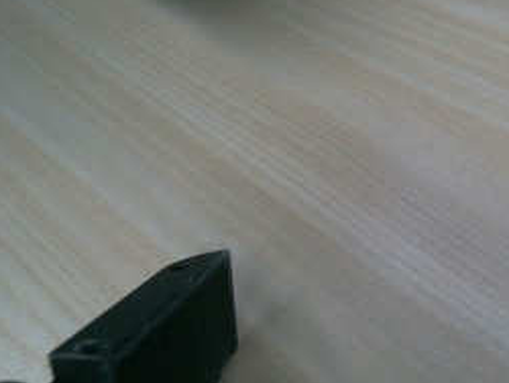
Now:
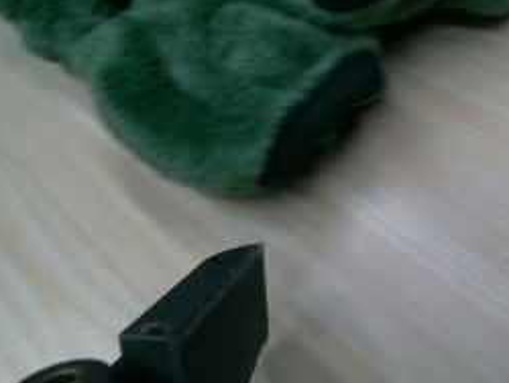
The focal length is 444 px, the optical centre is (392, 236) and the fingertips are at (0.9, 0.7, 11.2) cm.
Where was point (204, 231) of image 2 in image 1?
[138, 234]
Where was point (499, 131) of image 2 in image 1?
[464, 130]
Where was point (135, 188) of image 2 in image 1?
[61, 190]
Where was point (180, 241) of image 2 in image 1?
[110, 247]
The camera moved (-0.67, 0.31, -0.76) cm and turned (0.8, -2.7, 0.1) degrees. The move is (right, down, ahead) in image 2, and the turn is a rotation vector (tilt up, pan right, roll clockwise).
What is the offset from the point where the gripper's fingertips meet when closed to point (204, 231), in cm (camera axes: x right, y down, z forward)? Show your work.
Match in image 1: (138, 234)
Lens distortion: small
Without the rotation = (138, 234) rotated by (-0.8, 2.7, -0.1) degrees = (165, 241)
Shift in x = 165 - 204 = -39 px
Pixels from centre = 165 - 392 = -227 px
Depth = (focal length * move right - pixels from centre * move ahead) / shift = (444 * (-0.67) - (-227) * (-0.76)) / (-39) = (-297.48 - 172.52) / (-39) = -470 / (-39) = 12.1 cm
Right of the camera = (x - centre x) * depth / focal length = (204 - 392) * 12.1 / 444 = -5.1 cm
Down from the camera = (y - centre y) * depth / focal length = (231 - 236) * 12.1 / 444 = -0.1 cm
Offset = (right, down, depth) - fingertips = (-5.1, -0.1, 12.1) - (0.9, 0.7, 11.2) = (-6.0, -0.8, 0.9) cm
Would closing now pinch that exact spot? no
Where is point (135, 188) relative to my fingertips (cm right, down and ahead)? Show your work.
Match in image 1: (61, 190)
Lens distortion: small
Without the rotation = (61, 190) rotated by (-0.8, 2.7, -0.1) degrees = (93, 198)
Shift in x = 93 - 135 = -42 px
Pixels from centre = 93 - 392 = -299 px
Depth = (focal length * move right - pixels from centre * move ahead) / shift = (444 * (-0.67) - (-299) * (-0.76)) / (-42) = (-297.48 - 227.24) / (-42) = -524.72 / (-42) = 12.5 cm
Right of the camera = (x - centre x) * depth / focal length = (135 - 392) * 12.5 / 444 = -7.2 cm
Down from the camera = (y - centre y) * depth / focal length = (188 - 236) * 12.5 / 444 = -1.4 cm
Offset = (right, down, depth) - fingertips = (-7.2, -1.4, 12.5) - (0.9, 0.7, 11.2) = (-8.1, -2.1, 1.3) cm
Would closing now pinch that exact spot? no
